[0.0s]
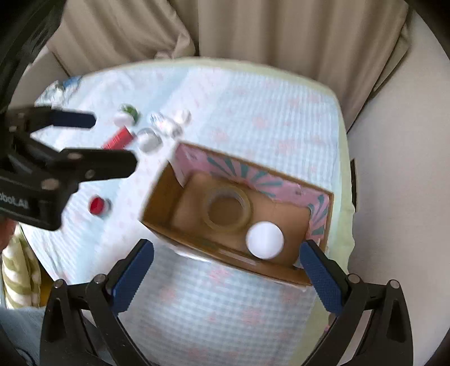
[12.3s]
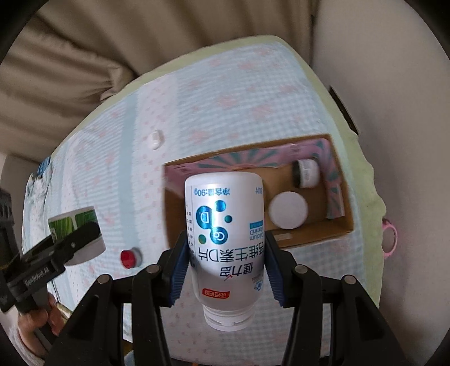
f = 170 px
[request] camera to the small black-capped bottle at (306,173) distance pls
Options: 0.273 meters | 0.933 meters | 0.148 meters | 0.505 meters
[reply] 0.273 meters
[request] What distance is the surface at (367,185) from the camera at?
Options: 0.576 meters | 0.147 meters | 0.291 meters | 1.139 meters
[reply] 0.291 meters
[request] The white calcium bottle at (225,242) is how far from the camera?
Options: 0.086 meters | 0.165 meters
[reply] 0.086 meters
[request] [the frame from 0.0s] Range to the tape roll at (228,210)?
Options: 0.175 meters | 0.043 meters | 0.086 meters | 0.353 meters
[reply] 0.353 meters
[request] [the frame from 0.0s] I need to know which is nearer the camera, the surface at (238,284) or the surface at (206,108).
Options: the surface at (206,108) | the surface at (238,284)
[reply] the surface at (238,284)
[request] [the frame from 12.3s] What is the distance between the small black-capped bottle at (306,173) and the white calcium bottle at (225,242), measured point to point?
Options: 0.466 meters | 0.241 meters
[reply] 0.241 meters
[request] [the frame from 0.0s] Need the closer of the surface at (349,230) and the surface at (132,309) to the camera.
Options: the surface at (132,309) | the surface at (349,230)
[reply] the surface at (132,309)
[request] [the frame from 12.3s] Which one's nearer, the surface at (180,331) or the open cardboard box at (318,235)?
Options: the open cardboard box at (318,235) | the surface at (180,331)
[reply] the open cardboard box at (318,235)
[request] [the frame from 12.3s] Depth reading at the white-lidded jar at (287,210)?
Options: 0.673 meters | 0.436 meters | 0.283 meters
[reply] 0.283 meters
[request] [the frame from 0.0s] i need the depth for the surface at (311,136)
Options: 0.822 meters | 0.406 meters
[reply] 0.406 meters
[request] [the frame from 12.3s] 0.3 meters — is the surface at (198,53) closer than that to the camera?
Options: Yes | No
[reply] No
